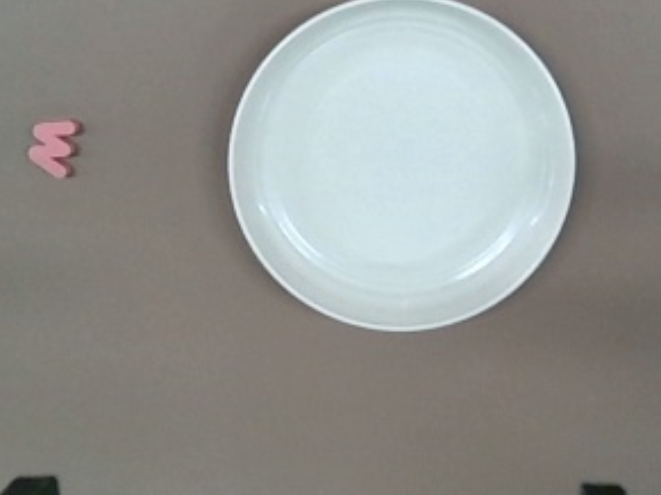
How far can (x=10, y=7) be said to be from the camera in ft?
1.673

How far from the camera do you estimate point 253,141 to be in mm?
510

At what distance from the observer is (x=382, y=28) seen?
1.608 ft

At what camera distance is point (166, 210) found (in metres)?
0.542

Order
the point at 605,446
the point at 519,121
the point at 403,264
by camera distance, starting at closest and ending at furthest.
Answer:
the point at 519,121, the point at 403,264, the point at 605,446

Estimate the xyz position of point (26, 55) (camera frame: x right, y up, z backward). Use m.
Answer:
(-0.178, 0.113, -0.518)

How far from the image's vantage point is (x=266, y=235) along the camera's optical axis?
1.723ft

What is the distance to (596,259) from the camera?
53.4 cm

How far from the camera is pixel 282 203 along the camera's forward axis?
1.729 ft

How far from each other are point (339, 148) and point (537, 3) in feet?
0.465

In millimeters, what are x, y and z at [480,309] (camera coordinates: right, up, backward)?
(90, -37, -526)

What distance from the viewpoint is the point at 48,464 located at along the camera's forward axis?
60.3 centimetres

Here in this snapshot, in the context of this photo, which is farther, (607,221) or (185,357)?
(185,357)

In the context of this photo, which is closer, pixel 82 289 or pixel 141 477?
pixel 82 289

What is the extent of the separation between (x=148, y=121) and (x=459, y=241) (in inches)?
7.85

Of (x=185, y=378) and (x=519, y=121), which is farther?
(x=185, y=378)

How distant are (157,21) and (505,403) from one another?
319 mm

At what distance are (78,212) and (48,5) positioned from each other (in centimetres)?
12.4

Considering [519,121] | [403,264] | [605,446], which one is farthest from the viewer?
[605,446]

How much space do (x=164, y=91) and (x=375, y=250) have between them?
0.157 m

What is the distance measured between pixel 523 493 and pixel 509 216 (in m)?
0.194

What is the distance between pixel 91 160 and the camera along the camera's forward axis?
0.536 meters

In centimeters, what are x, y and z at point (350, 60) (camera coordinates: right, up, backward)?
(1.2, 10.8, -50.1)
